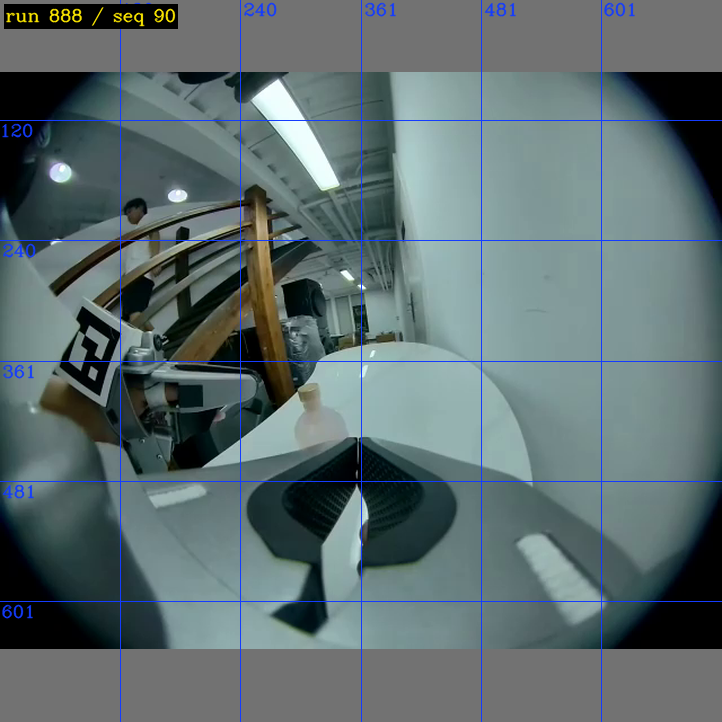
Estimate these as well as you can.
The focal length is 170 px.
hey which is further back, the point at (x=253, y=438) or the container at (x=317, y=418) point at (x=253, y=438)
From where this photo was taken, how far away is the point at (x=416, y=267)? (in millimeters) 1136
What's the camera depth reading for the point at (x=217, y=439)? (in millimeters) 730
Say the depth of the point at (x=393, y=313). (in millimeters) 3780
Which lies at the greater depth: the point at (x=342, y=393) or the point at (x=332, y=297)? point at (x=332, y=297)
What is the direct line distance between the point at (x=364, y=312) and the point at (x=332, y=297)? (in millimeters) 843
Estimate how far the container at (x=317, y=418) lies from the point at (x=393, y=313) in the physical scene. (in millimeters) 3808
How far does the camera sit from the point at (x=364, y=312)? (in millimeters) 3872
